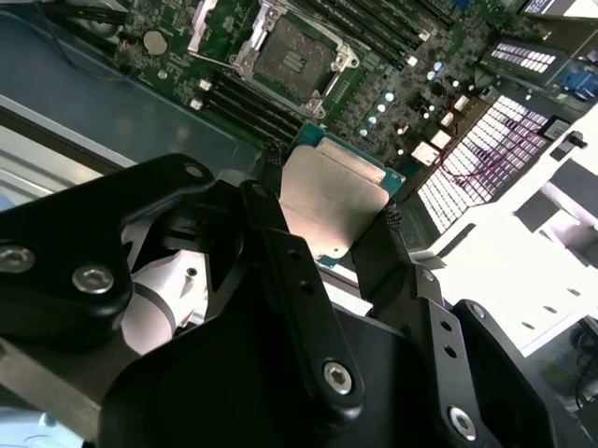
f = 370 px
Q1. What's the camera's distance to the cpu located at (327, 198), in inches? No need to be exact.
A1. 6 in.

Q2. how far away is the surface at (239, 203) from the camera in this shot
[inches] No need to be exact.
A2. 4 in.

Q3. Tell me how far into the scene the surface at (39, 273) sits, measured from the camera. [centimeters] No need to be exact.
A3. 6 cm.

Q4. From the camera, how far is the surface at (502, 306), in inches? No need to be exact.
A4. 21 in.

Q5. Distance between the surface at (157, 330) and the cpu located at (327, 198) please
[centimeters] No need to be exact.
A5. 30 cm.

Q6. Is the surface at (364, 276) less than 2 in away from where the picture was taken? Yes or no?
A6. No.

